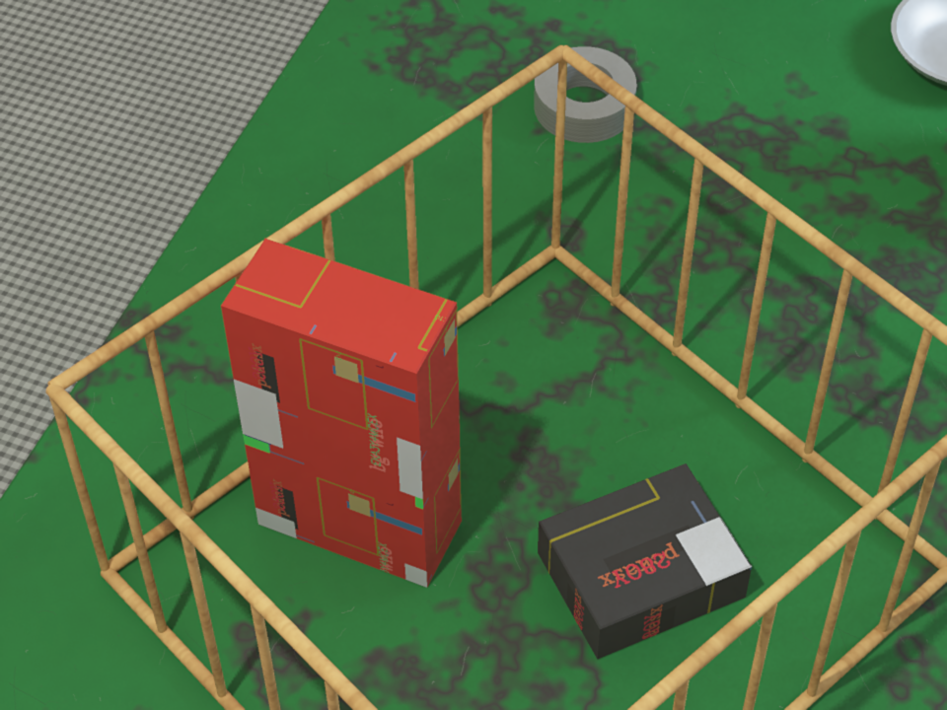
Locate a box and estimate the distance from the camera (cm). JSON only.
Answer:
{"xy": [642, 560], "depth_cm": 92.4}

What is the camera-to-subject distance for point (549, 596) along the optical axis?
0.95 metres

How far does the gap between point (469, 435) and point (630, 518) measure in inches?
4.23

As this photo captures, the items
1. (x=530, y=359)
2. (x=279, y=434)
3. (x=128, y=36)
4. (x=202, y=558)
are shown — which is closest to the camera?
(x=279, y=434)

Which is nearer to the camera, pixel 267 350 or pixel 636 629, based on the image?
pixel 267 350

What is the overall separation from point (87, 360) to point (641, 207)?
1.220 feet

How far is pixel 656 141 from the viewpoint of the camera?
1127 mm

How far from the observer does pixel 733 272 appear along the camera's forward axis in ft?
3.50

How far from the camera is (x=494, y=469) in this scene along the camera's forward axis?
99.1cm

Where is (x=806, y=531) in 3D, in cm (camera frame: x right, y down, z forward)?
(16.2, 8.6, 96.8)

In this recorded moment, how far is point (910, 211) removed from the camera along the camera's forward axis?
1093 mm

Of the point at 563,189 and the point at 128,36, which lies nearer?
the point at 563,189

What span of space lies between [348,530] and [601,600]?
4.89 inches

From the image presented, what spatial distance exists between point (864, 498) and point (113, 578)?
0.36 metres

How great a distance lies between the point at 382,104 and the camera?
45.12 inches

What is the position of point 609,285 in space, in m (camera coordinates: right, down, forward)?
(0.072, -0.037, 1.054)

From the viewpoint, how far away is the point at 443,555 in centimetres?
96.0

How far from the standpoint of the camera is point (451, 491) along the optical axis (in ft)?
3.06
